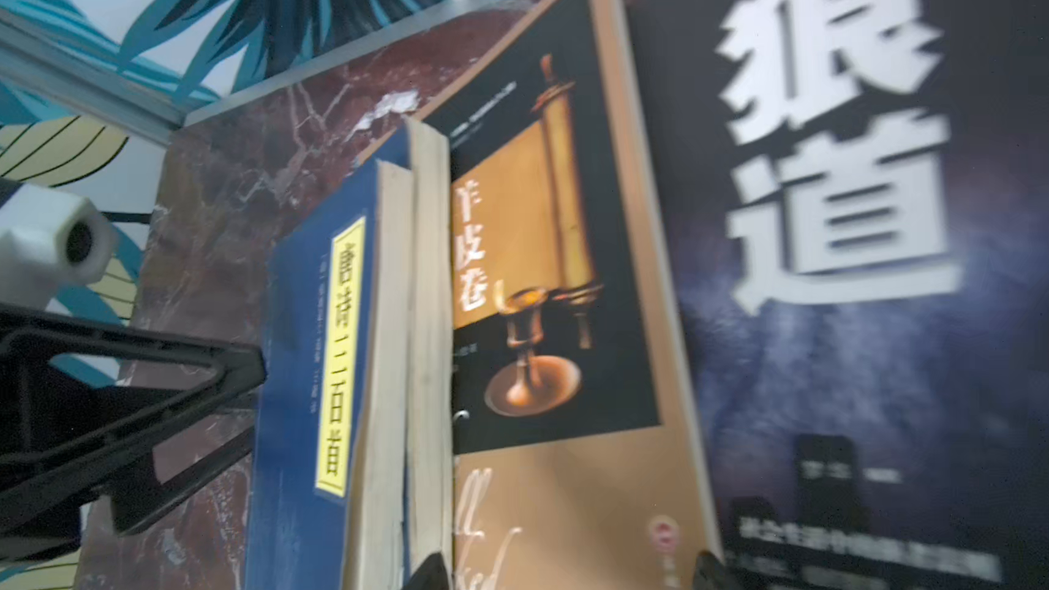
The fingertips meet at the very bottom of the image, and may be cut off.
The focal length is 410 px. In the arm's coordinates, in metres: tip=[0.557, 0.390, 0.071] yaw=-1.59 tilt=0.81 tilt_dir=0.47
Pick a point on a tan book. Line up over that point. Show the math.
Tan book: at (562, 537)
Spot straight below the gripper: (595, 558)
Offset right in the picture: about -0.011 m
Offset up in the picture: about 0.003 m
Picture right, in the arm's axes = (cos(yaw), sin(yaw)) = (cos(-1.59), sin(-1.59)) = (-0.019, -1.000)
Picture up, in the arm's axes = (-sin(yaw), cos(yaw)) = (1.000, -0.019)
Move = offset right * picture right + offset up * picture up = -0.011 * (-0.019, -1.000) + 0.003 * (1.000, -0.019) = (0.003, 0.011) m
Target = tip + move = (0.557, 0.390) + (0.003, 0.011) = (0.560, 0.401) m
Distance to move = sqrt(0.003^2 + 0.011^2) = 0.011 m
Already lined up (within 0.02 m)? 0.011 < 0.02, so yes
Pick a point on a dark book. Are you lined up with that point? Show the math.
Dark book: at (881, 295)
Spot straight below the gripper: (595, 558)
Offset right in the picture: about 0.071 m
Offset up in the picture: about 0.060 m
Picture right, in the arm's axes = (cos(yaw), sin(yaw)) = (cos(-1.59), sin(-1.59)) = (-0.019, -1.000)
Picture up, in the arm's axes = (-sin(yaw), cos(yaw)) = (1.000, -0.019)
Move = offset right * picture right + offset up * picture up = 0.071 * (-0.019, -1.000) + 0.060 * (1.000, -0.019) = (0.059, -0.072) m
Target = tip + move = (0.557, 0.390) + (0.059, -0.072) = (0.616, 0.318) m
Distance to move = sqrt(0.059^2 + (-0.072)^2) = 0.093 m
Lined up (within 0.02 m)? 0.093 >= 0.02, so no
